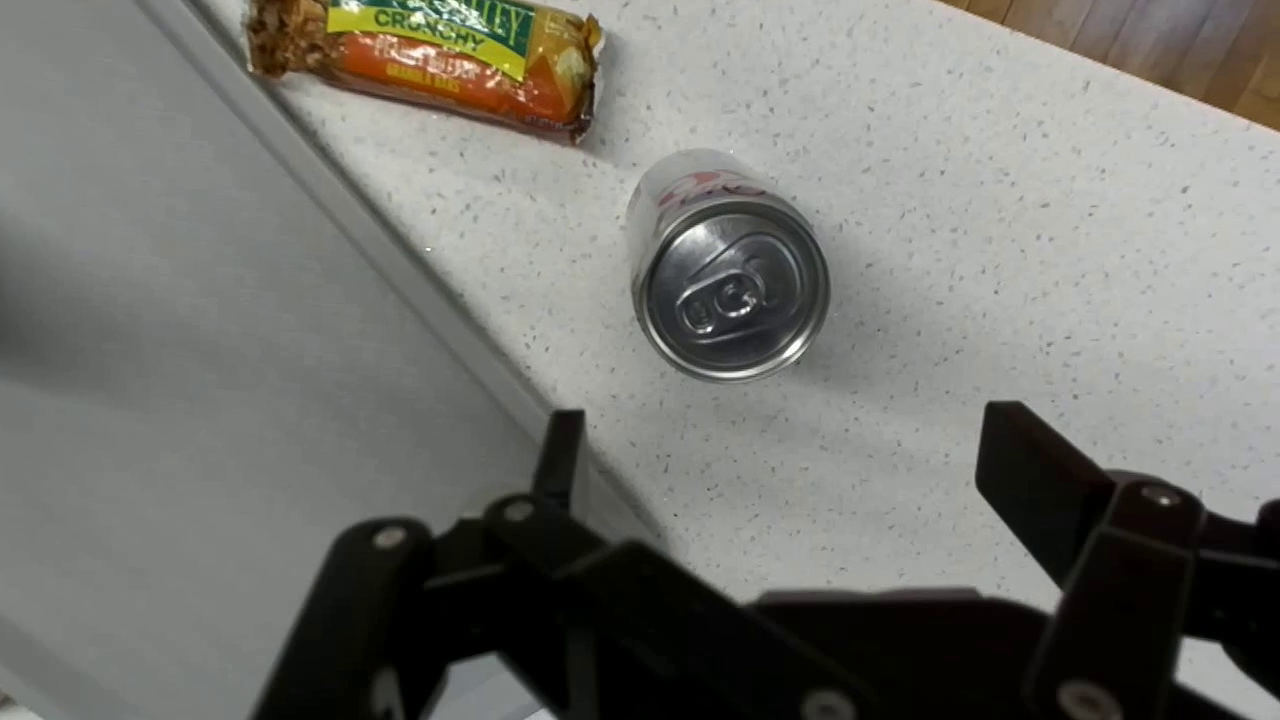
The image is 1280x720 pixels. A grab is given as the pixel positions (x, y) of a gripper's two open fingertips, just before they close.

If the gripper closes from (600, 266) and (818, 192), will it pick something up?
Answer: Yes

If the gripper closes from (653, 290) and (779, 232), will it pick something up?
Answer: No

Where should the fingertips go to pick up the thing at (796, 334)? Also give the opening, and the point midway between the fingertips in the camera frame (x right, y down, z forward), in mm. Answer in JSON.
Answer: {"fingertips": [[610, 323], [829, 203]], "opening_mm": 76, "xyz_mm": [22, -30, 225]}

